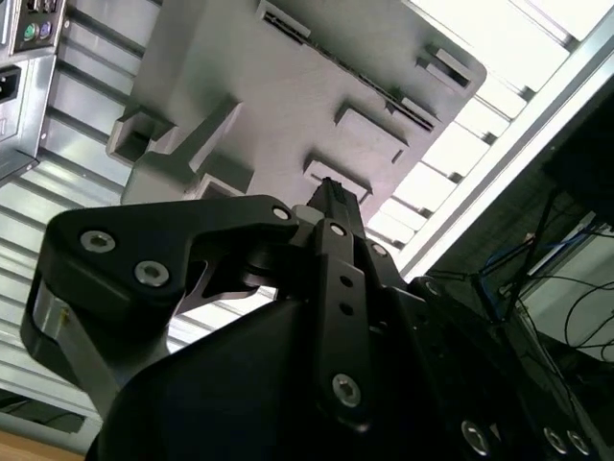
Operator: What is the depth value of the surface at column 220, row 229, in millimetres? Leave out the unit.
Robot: 96
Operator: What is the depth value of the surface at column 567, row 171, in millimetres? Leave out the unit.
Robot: 1091
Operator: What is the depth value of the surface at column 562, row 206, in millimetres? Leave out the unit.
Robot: 1179
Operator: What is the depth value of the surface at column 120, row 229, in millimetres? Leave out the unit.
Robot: 80
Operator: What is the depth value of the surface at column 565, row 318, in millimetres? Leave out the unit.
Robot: 1304
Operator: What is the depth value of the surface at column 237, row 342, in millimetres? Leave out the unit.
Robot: 72
